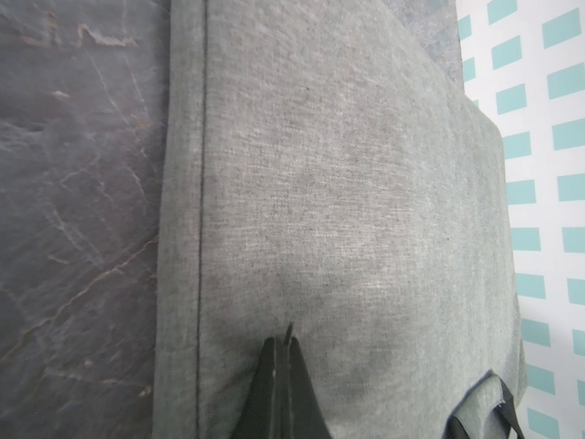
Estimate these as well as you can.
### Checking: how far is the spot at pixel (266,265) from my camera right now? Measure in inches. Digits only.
3.6

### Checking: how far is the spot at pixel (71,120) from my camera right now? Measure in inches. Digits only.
2.8

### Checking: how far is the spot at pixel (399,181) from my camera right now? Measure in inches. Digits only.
5.4

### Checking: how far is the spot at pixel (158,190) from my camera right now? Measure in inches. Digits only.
3.4

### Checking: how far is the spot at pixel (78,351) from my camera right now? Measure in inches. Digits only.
2.8

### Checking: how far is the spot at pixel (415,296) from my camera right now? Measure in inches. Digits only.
5.5

